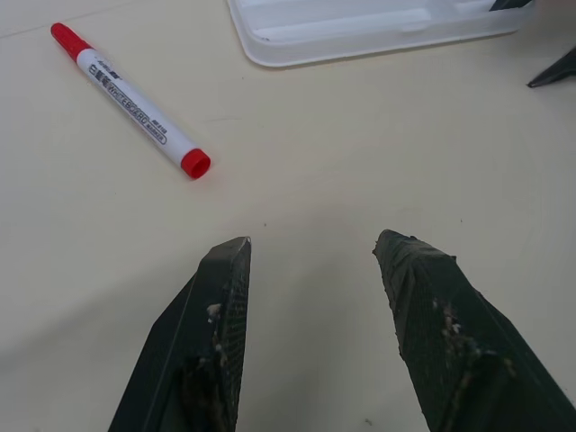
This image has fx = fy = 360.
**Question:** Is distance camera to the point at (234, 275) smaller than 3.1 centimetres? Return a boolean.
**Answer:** False

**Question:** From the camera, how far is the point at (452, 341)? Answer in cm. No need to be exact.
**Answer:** 6 centimetres

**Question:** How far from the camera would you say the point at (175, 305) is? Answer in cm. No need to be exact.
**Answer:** 7 centimetres

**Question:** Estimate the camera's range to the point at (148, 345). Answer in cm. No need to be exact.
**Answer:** 6 centimetres

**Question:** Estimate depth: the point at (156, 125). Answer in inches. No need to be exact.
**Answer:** 7 inches

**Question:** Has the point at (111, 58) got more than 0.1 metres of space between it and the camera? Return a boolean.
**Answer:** True

